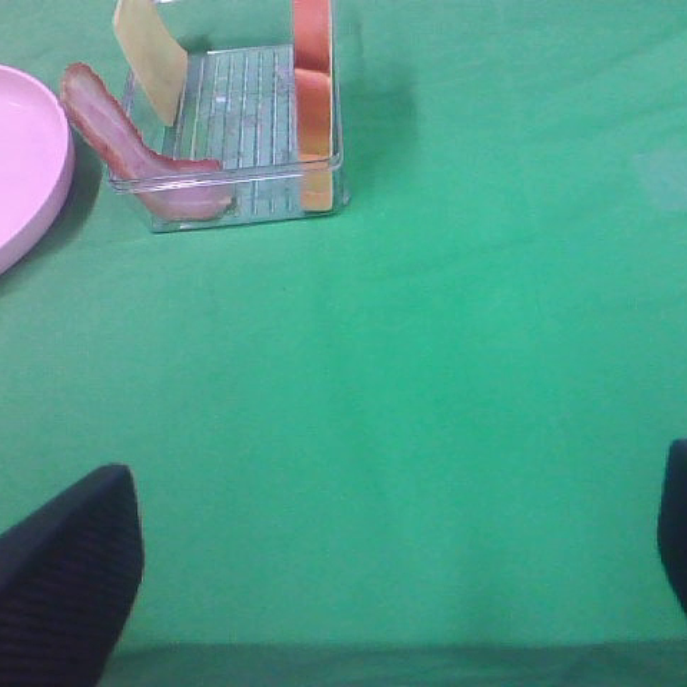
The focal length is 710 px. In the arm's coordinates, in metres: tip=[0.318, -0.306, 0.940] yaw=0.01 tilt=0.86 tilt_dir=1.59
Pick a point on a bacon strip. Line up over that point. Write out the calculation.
Bacon strip: pixel (98, 115)
Going straight down, the gripper lands at: (380, 624)
Offset right in the image ≈ -0.152 m
Offset up in the image ≈ 0.252 m
Image right, in the arm's axes = (cos(yaw), sin(yaw)) = (cos(0.01), sin(0.01)) = (1.000, 0.010)
Image up, in the arm's axes = (-sin(yaw), cos(yaw)) = (-0.010, 1.000)
Move = offset right * image right + offset up * image up = -0.152 * (1.000, 0.010) + 0.252 * (-0.010, 1.000) = (-0.155, 0.250) m
Goal = tip + move = (0.318, -0.306) + (-0.155, 0.250) = (0.163, -0.056) m
Length of the move = sqrt((-0.155)^2 + 0.250^2) = 0.294 m
Lined up before moving (within 0.02 m)? 0.294 >= 0.02, so no
